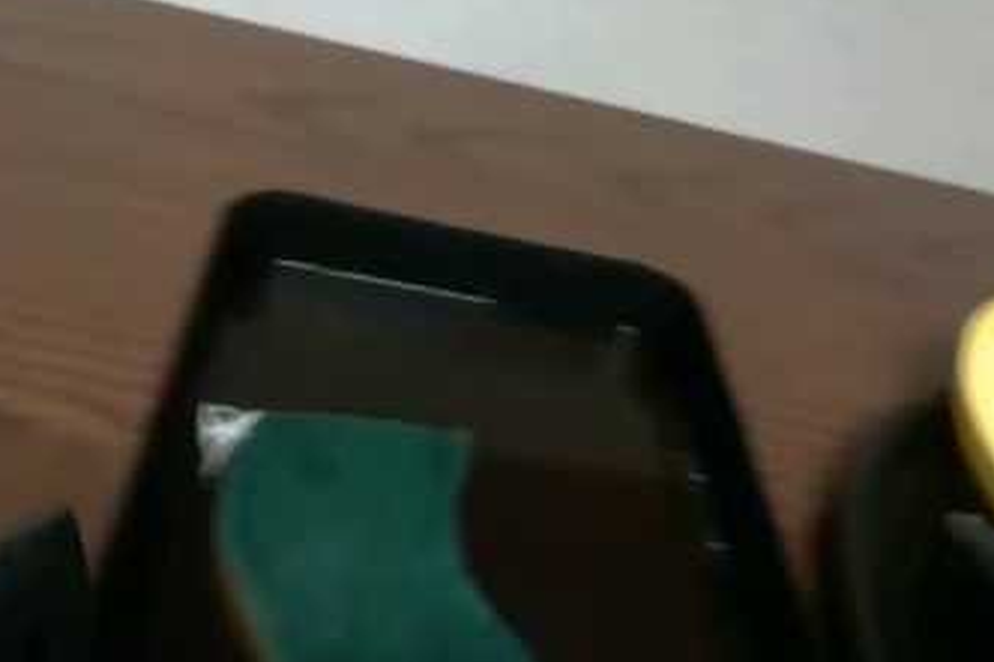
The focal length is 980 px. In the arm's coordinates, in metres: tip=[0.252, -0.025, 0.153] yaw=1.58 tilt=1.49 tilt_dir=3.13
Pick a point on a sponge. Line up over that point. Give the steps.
Sponge: pixel (363, 576)
Going straight down, the gripper lands: below the image
Gap right in the image ~ 0.001 m
Gap up in the image ~ 0.107 m
Image right, in the arm's axes = (cos(yaw), sin(yaw)) = (cos(1.58), sin(1.58)) = (-0.009, 1.000)
Image up, in the arm's axes = (-sin(yaw), cos(yaw)) = (-1.000, -0.009)
Move = gap right * image right + gap up * image up = 0.001 * (-0.009, 1.000) + 0.107 * (-1.000, -0.009) = (-0.107, 0.000) m
New position = tip + move = (0.252, -0.025) + (-0.107, 0.000) = (0.145, -0.025) m
Distance to move = sqrt((-0.107)**2 + 0.000**2) = 0.107 m
Lined up to begin with (within 0.02 m)? 0.107 >= 0.02, so no
